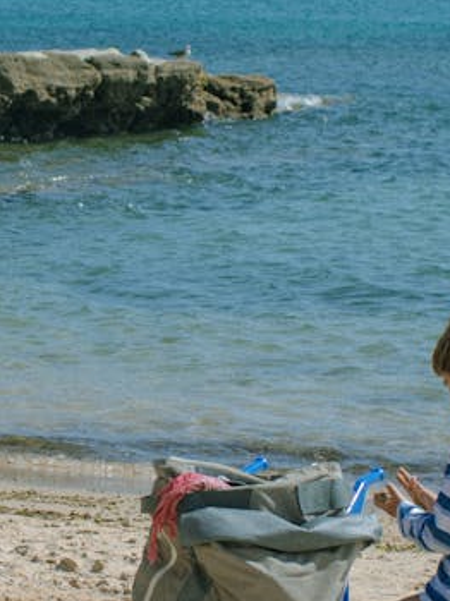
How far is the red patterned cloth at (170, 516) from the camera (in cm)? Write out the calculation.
Opposite edges: (147, 559), (228, 480)
Real size ~ 30.3 cm
Size in pixels = sqrt((228 - 147)**2 + (559 - 480)**2) = 113 px
Focal length ~ 1640 px
Distance = focal length * real size / size in pixels = 1640 * 30.3 / 113 = 439.8 cm
